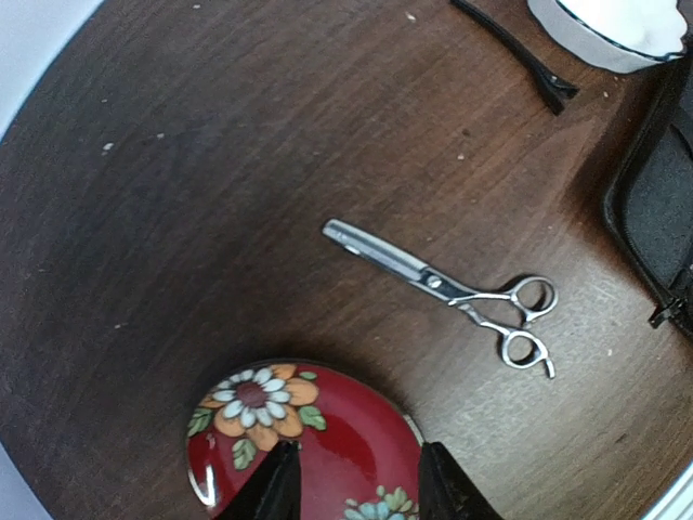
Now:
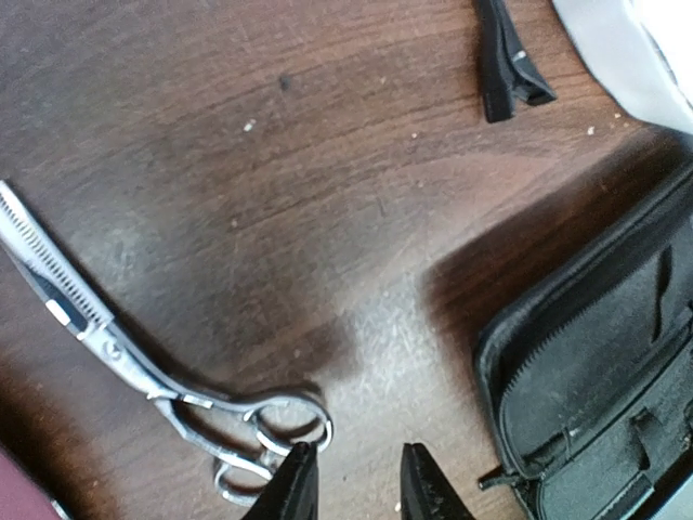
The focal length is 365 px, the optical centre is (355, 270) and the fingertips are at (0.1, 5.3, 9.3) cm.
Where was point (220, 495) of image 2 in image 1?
[509, 366]
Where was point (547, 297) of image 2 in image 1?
[621, 173]
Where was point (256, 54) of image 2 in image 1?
[447, 125]
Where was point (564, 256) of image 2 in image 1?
[621, 156]
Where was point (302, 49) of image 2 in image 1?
[465, 116]
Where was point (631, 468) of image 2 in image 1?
out of view
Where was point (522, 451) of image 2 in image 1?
[665, 283]
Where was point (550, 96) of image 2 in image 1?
[577, 89]
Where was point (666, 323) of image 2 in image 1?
out of view
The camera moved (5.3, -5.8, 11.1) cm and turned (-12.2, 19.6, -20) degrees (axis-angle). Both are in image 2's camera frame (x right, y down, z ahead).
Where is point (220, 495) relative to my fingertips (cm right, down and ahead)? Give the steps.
Match in image 1: (509, 366)
Lens distortion: too large to triangulate
Estimated depth ≈ 12.0 cm
Right of the camera ≈ -5.4 cm
Down from the camera ≈ 9.0 cm
Offset = (right, down, depth) − fingertips = (-5.4, 9.0, 12.0) − (0.1, 5.3, 9.3) = (-5.5, 3.7, 2.7) cm
Is that point where the fingertips would close? no
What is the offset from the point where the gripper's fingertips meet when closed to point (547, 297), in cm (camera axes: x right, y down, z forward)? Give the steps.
Match in image 1: (621, 173)
Lens distortion: large, but it has little effect on this depth
With the camera's turn undone = (621, 173) rotated by (12.2, -19.6, 20) degrees = (499, 178)
Shift in y = 178 − 297 = -119 px
Pixels from centre = 178 − 270 = -92 px
Depth = (focal length × move down − pixels from centre × move ahead) / shift = (365 × (-5.8) − (-92) × 11.1) / (-119) = (-2117 − (-1021.2)) / (-119) = -1095.8 / (-119) = 9.2 cm
Right of the camera ≈ 5.4 cm
Down from the camera ≈ 0.8 cm
Offset = (right, down, depth) − fingertips = (5.4, 0.8, 9.2) − (0.1, 5.3, 9.3) = (5.3, -4.5, -0.1) cm
Is that point where the fingertips would close? no
